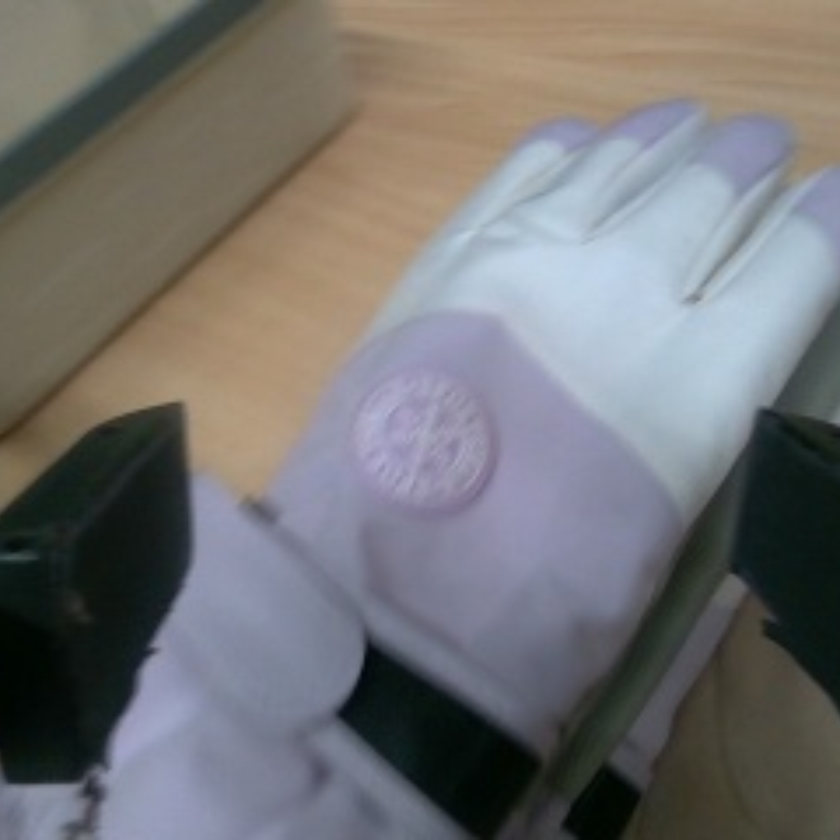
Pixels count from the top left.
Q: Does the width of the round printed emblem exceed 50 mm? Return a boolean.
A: False
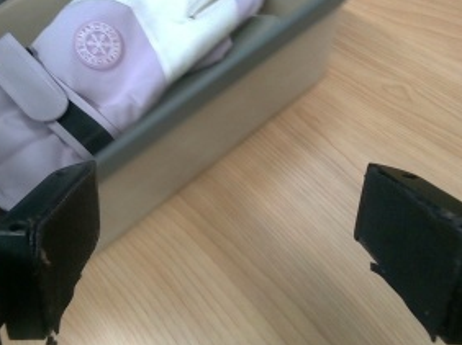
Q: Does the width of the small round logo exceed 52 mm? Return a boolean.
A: False
